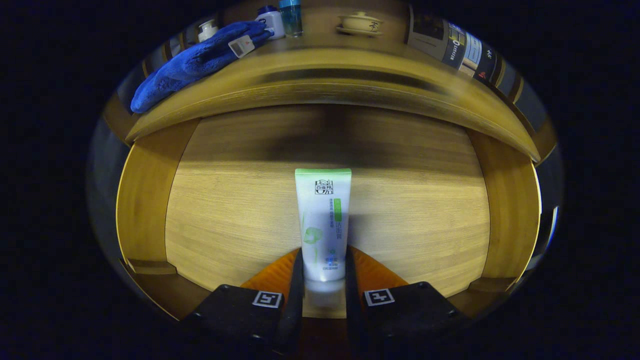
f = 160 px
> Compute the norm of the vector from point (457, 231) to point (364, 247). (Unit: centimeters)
Just about 13cm.
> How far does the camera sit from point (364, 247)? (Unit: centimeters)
About 15cm.
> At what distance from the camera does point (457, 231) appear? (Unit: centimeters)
Its depth is about 15cm.
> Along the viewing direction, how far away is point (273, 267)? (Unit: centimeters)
Around 11cm.
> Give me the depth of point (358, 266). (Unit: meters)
The depth is 0.11m.
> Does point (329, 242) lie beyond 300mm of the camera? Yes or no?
no
